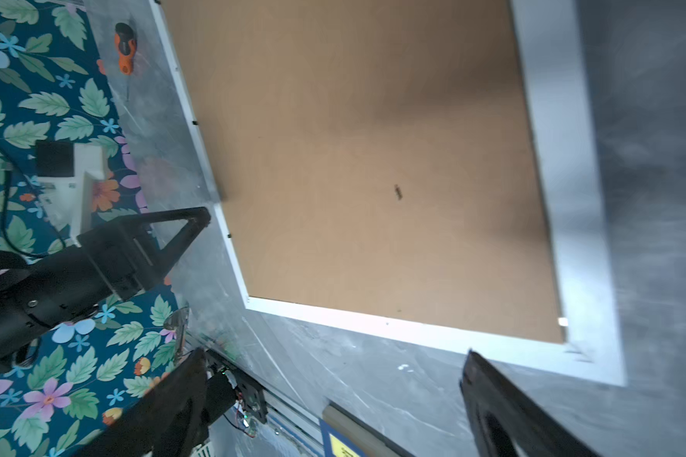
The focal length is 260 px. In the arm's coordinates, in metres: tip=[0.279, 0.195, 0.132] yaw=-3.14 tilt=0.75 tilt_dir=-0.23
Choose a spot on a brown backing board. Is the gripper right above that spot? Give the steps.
Brown backing board: at (358, 97)
Spot straight below the gripper: (443, 254)
Gap right in the image ≈ -0.070 m
Gap up in the image ≈ 0.097 m
Image right, in the arm's axes = (cos(yaw), sin(yaw)) = (cos(-3.14), sin(-3.14)) = (-1.000, -0.002)
Image up, in the arm's axes = (-sin(yaw), cos(yaw)) = (0.002, -1.000)
Move = gap right × image right + gap up × image up = -0.070 × (-1.000, -0.002) + 0.097 × (0.002, -1.000) = (0.070, -0.097) m
New position = tip + move = (0.279, 0.195) + (0.070, -0.097) = (0.349, 0.098) m
Distance to move = √(0.070² + (-0.097)²) = 0.120 m
Lined up (within 0.02 m)? 0.120 ≥ 0.02, so no
